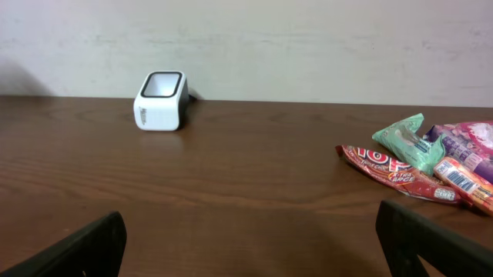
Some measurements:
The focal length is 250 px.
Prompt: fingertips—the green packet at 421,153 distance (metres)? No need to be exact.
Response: 0.37 m

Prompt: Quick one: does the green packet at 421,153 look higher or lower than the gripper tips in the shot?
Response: Higher

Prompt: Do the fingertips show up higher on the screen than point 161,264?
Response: Yes

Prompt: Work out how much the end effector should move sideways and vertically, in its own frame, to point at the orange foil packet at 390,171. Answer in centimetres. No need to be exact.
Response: Right by 21 cm / down by 12 cm

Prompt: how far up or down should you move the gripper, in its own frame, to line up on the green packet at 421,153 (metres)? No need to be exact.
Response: Down by 0.10 m

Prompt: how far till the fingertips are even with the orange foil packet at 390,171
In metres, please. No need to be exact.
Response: 0.23 m

